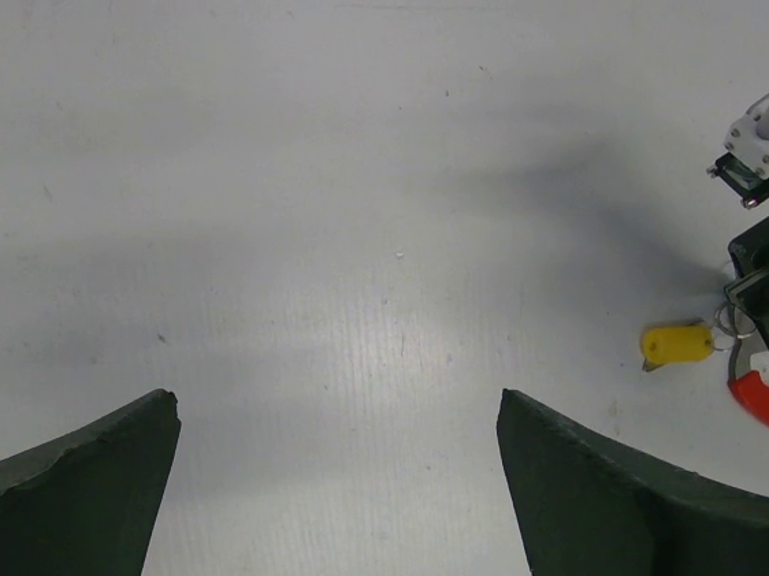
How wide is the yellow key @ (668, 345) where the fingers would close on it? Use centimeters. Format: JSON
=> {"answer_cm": 2.2}
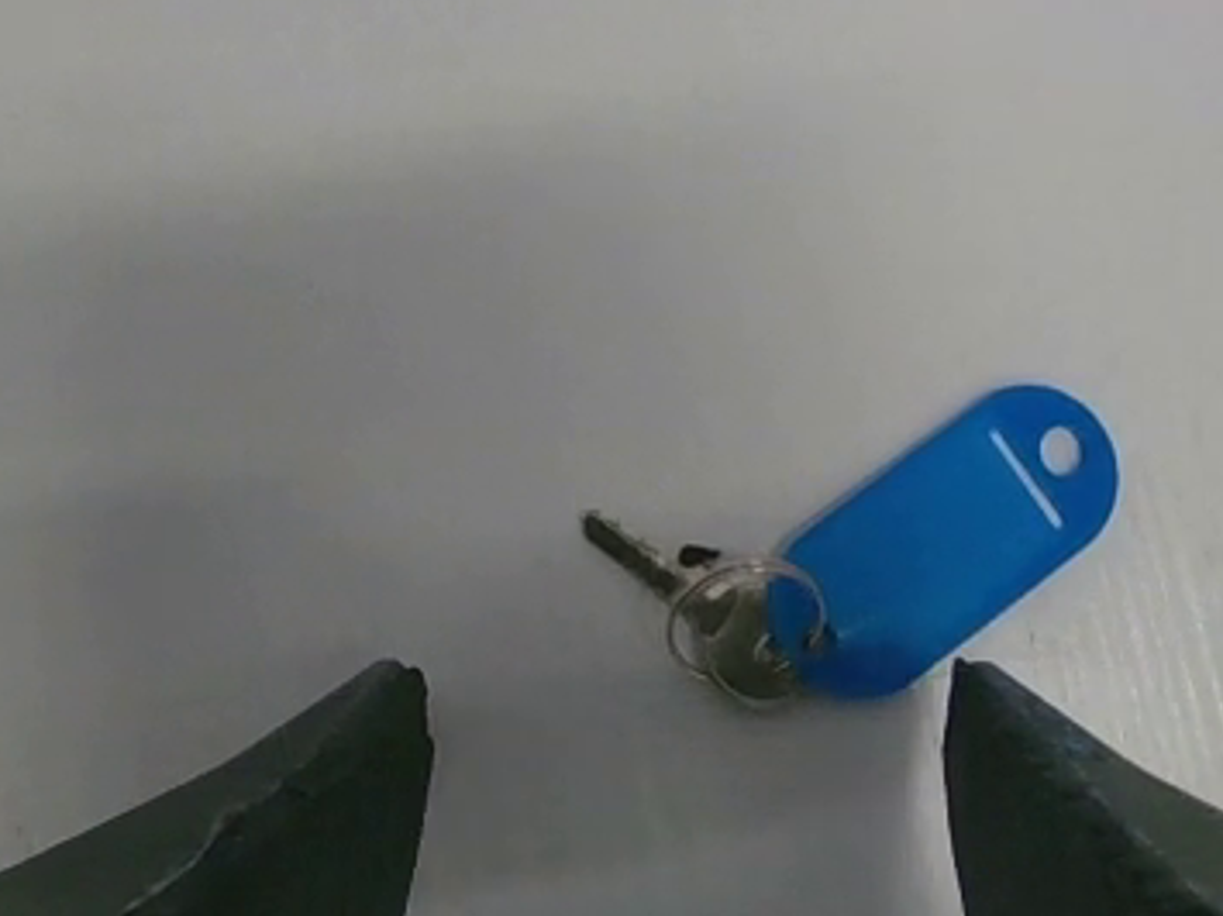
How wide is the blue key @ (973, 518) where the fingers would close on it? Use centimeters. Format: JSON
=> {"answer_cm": 2.2}
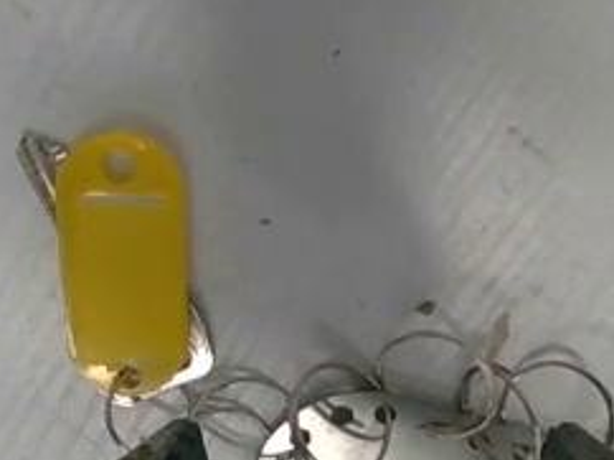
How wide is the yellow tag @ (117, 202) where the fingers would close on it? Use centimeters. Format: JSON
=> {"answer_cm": 2.2}
